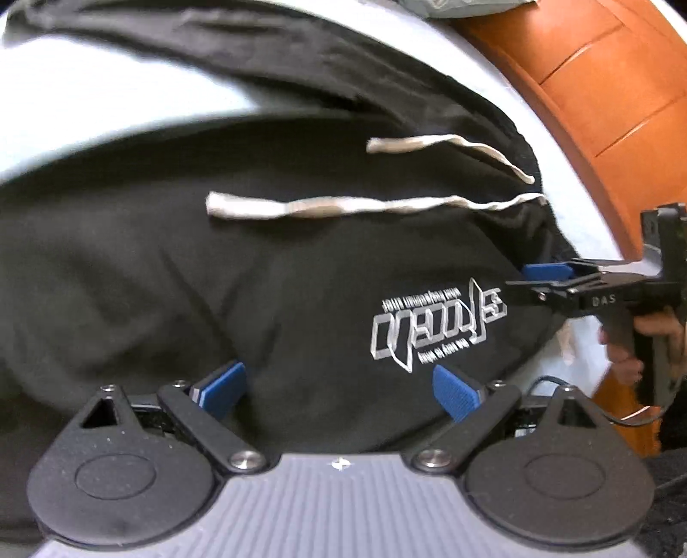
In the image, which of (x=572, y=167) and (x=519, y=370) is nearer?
(x=519, y=370)

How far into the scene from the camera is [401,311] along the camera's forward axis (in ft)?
0.664

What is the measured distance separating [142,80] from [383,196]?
231 millimetres

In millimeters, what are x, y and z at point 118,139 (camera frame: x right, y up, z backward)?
(-138, 87, -147)

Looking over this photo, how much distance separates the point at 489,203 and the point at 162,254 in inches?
11.51

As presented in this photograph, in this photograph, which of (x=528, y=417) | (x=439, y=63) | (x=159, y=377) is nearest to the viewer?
(x=528, y=417)

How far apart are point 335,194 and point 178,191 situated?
0.344ft

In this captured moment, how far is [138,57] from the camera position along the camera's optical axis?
0.653 ft

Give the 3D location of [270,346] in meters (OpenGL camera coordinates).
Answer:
(-0.038, -0.035, -0.159)

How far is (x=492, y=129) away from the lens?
0.378 meters

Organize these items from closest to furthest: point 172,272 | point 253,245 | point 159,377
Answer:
point 159,377, point 172,272, point 253,245

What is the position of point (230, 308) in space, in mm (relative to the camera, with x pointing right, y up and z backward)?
(-58, -15, -157)

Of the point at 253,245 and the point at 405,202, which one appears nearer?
the point at 253,245

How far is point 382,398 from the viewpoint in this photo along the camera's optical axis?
174mm

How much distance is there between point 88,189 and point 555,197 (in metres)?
0.616

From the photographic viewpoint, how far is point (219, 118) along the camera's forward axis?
0.181 metres

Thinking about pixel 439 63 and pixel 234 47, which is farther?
pixel 439 63

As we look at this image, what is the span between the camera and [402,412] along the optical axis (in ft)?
0.574

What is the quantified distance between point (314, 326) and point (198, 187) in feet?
0.356

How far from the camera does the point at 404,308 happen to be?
0.204 meters

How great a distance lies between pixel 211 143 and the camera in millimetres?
181

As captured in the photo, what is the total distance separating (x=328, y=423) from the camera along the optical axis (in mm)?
155
